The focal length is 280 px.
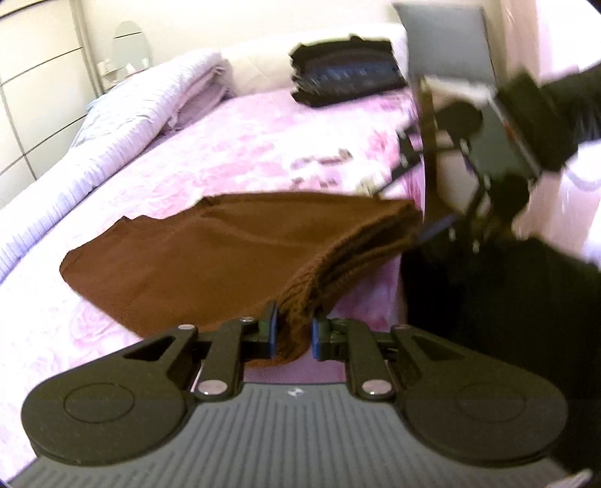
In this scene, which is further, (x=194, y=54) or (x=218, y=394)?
(x=194, y=54)

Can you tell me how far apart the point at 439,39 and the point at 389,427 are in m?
1.311

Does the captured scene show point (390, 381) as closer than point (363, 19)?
Yes

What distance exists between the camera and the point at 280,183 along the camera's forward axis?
0.411 m

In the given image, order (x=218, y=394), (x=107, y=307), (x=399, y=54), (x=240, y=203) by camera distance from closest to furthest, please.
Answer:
1. (x=218, y=394)
2. (x=107, y=307)
3. (x=240, y=203)
4. (x=399, y=54)

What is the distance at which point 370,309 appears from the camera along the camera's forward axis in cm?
21.5

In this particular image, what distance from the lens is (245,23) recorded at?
3.828 feet

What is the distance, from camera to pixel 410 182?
0.361 m

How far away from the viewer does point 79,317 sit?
267 mm

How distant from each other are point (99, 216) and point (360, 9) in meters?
1.370

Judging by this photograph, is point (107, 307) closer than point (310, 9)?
Yes

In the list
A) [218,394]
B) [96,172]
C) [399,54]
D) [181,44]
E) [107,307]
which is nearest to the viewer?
[218,394]

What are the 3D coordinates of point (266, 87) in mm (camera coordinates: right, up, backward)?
(-135, 691, -1146)

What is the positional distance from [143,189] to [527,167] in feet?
2.164

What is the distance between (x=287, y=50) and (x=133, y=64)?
3.986 feet

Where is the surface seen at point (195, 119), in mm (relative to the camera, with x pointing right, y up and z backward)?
(-394, 464, -977)

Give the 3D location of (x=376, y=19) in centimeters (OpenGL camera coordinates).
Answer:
(38.4, 104.0, -98.3)

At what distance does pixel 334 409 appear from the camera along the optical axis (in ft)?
0.172

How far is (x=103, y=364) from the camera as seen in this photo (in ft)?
0.191

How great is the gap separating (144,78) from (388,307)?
1.245m

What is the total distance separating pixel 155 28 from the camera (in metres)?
1.260

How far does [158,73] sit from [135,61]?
919mm

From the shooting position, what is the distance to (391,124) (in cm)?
54.6
